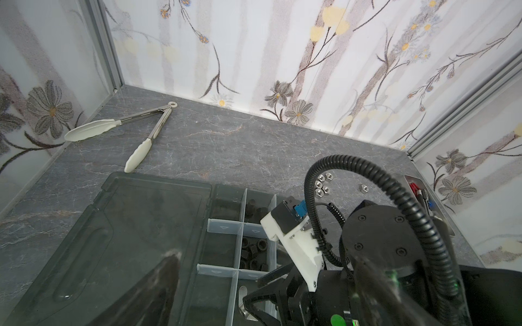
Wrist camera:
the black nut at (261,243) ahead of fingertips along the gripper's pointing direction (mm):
206
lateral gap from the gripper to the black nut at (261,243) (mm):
left by 7
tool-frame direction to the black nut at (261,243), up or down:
down
